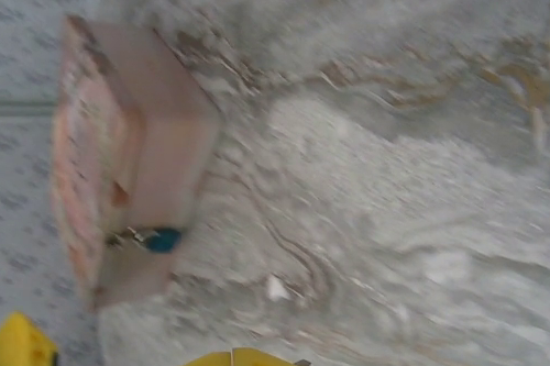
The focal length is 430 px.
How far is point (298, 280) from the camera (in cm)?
29.0
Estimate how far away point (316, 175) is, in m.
0.266
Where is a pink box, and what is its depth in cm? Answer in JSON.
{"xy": [132, 154], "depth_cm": 31.5}
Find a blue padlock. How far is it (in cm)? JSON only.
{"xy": [163, 239], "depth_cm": 39.6}
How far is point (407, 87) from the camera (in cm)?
20.7
